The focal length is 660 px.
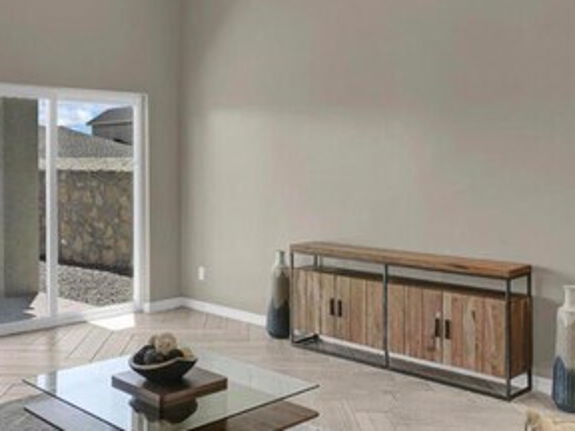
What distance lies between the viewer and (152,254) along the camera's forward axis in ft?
19.9

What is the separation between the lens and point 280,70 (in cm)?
543

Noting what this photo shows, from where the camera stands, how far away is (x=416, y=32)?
465 centimetres

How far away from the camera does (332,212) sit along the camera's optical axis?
204 inches

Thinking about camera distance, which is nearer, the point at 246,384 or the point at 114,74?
the point at 246,384

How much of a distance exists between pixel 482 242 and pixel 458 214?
24cm

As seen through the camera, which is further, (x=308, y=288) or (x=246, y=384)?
(x=308, y=288)

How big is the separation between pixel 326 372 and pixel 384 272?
781 millimetres

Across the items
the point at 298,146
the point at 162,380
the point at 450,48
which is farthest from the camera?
the point at 298,146

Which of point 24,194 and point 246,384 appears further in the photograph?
point 24,194

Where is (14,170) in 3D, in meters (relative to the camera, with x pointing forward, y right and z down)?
(5.19, -2.22, -0.36)

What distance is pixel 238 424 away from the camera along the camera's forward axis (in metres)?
3.05

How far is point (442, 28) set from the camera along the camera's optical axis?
4.54 meters

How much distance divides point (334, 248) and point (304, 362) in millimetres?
843

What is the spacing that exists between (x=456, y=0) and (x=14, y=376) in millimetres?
3763

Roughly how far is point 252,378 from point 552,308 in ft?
6.35

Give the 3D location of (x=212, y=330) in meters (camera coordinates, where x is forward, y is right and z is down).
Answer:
(5.48, -0.63, 0.95)

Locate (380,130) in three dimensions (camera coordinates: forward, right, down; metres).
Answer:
(4.88, 0.65, -0.61)

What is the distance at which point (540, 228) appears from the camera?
4.21m

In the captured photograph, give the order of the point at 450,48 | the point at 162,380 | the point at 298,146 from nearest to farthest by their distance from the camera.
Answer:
the point at 162,380 → the point at 450,48 → the point at 298,146

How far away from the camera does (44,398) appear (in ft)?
11.4

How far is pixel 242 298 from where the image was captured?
5.84 metres

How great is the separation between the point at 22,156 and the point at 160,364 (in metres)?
3.00
